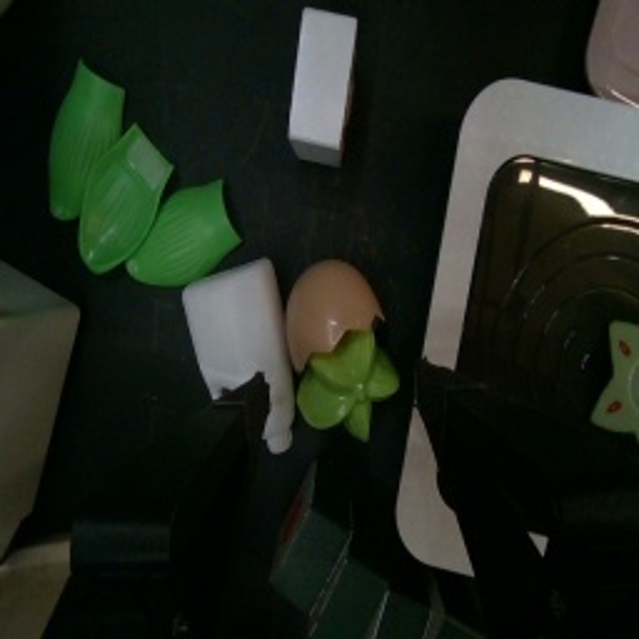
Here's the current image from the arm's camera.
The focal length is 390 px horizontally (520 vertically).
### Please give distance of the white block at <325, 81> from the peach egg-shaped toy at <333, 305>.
approximately 6.4 centimeters

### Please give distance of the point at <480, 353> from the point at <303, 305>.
approximately 7.3 centimeters

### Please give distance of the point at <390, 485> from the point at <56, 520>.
approximately 17.9 centimeters

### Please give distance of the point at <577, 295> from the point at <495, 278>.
approximately 3.3 centimeters

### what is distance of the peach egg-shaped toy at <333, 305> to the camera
approximately 15.9 centimeters

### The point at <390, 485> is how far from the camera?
approximately 20.0 centimeters

